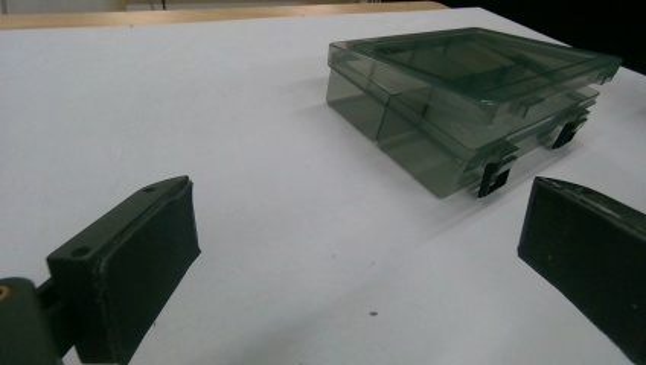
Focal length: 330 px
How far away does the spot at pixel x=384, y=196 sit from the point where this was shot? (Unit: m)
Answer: 0.204 meters
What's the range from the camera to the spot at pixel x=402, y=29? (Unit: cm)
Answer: 45.2 centimeters
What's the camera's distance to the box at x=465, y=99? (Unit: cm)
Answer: 17.1 centimeters
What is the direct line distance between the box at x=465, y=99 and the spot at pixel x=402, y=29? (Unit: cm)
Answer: 32.9 centimeters
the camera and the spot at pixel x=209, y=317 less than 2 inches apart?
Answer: no
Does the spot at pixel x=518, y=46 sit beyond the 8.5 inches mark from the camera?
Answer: yes
